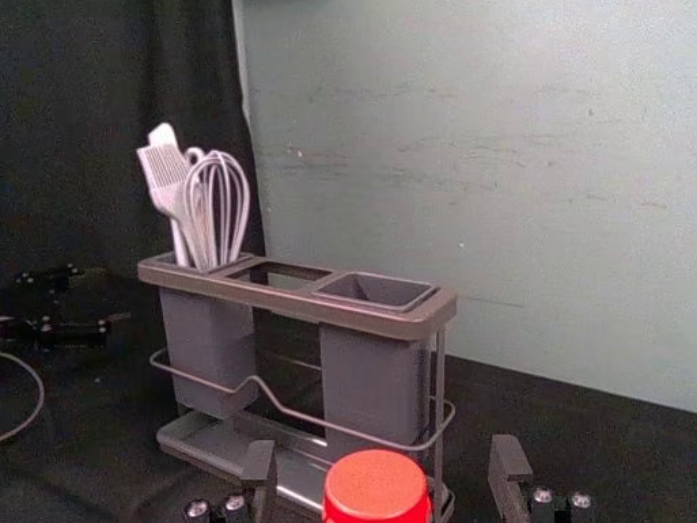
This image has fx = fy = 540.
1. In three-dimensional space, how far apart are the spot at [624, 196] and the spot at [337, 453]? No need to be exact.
57 cm
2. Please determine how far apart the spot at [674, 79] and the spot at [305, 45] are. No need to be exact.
57 cm
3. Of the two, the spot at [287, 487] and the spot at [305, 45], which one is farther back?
the spot at [305, 45]
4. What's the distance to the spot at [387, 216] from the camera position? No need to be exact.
94 cm
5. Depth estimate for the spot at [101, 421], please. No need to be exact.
49 cm
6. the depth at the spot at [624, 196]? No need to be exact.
72 cm
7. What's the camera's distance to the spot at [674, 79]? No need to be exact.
65 cm
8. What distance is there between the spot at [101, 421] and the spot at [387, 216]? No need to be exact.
59 cm
